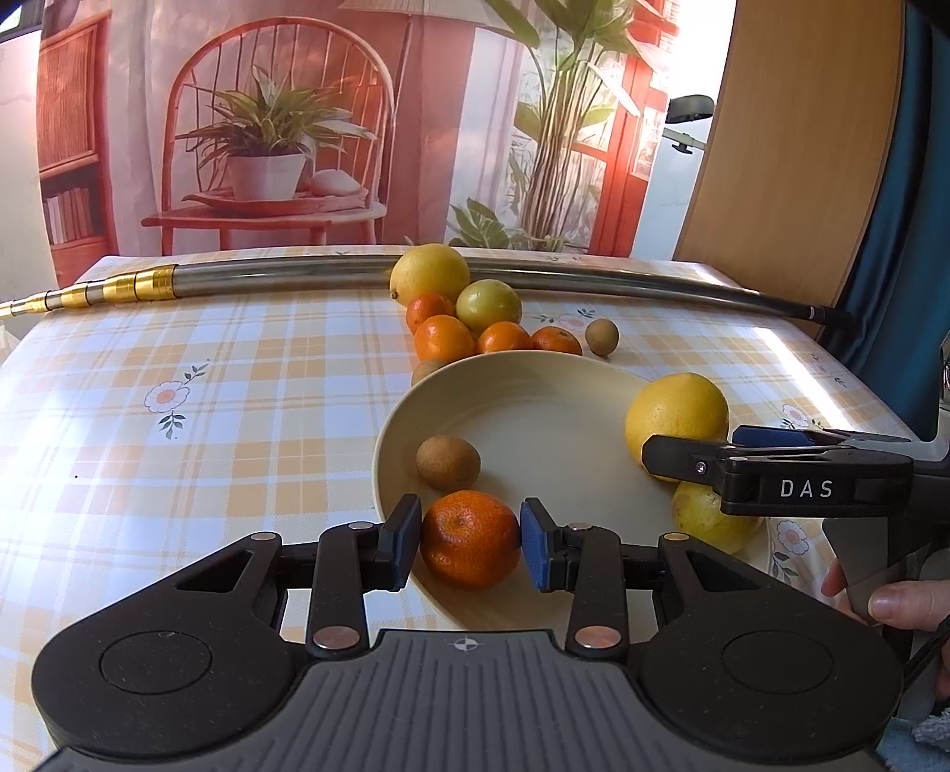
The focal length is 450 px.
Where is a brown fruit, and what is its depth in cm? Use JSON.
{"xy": [447, 462], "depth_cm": 19.1}
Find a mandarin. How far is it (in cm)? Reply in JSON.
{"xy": [469, 539], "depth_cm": 13.4}
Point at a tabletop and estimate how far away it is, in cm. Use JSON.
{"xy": [237, 380], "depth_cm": 25.1}
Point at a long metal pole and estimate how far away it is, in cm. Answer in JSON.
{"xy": [285, 278], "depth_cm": 34.1}
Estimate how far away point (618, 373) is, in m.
0.265
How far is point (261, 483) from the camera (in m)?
0.196
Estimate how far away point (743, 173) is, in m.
0.557
